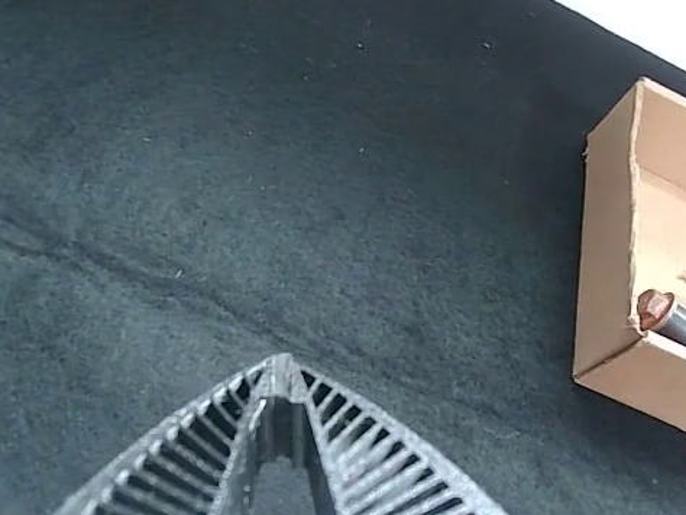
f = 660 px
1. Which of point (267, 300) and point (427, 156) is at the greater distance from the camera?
Point (427, 156) is more distant.
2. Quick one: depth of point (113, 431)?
Approximately 17.6 centimeters.
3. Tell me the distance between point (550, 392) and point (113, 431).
Roughly 15.4 centimeters in a straight line.
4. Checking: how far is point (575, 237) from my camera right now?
Looks like 30.3 centimeters.
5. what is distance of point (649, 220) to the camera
Around 31.1 centimeters.
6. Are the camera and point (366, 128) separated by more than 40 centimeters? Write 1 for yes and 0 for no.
0
